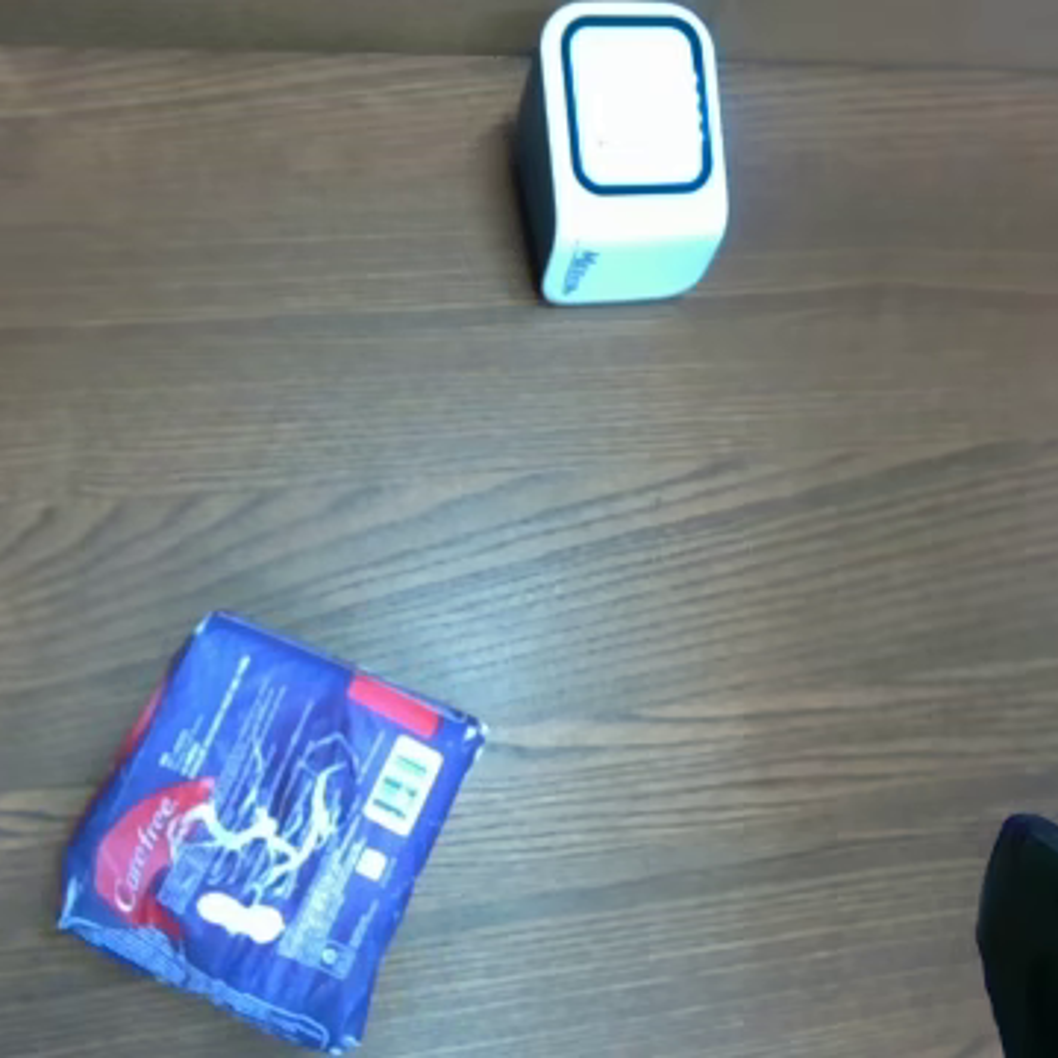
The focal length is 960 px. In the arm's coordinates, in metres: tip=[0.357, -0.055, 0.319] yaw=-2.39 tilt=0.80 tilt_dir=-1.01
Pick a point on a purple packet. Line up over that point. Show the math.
Purple packet: at (268, 809)
Spot straight below the gripper: (320, 859)
Error right in the image ~ -0.020 m
Error up in the image ~ 0.017 m
Image right, in the arm's axes = (cos(yaw), sin(yaw)) = (cos(-2.39), sin(-2.39)) = (-0.731, -0.683)
Image up, in the arm's axes = (-sin(yaw), cos(yaw)) = (0.683, -0.731)
Move = error right * image right + error up * image up = -0.020 * (-0.731, -0.683) + 0.017 * (0.683, -0.731) = (0.026, 0.001) m
Goal = tip + move = (0.357, -0.055) + (0.026, 0.001) = (0.383, -0.054) m
Distance to move = sqrt(0.026**2 + 0.001**2) = 0.026 m
Already lined up (within 0.02 m)? 0.026 >= 0.02, so no
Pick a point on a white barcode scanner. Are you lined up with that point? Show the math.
White barcode scanner: at (621, 116)
Spot straight below the gripper: (320, 859)
Error right in the image ~ 0.121 m
Error up in the image ~ 0.333 m
Image right, in the arm's axes = (cos(yaw), sin(yaw)) = (cos(-2.39), sin(-2.39)) = (-0.731, -0.683)
Image up, in the arm's axes = (-sin(yaw), cos(yaw)) = (0.683, -0.731)
Move = error right * image right + error up * image up = 0.121 * (-0.731, -0.683) + 0.333 * (0.683, -0.731) = (0.139, -0.326) m
Goal = tip + move = (0.357, -0.055) + (0.139, -0.326) = (0.496, -0.381) m
Distance to move = sqrt(0.139**2 + (-0.326)**2) = 0.354 m
Lined up (within 0.02 m)? 0.354 >= 0.02, so no
